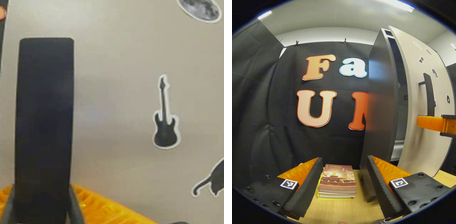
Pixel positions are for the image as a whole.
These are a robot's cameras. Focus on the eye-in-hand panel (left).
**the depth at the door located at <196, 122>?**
17.1 centimeters

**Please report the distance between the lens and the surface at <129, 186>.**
16.1 centimeters

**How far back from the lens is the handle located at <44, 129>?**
11.6 centimeters

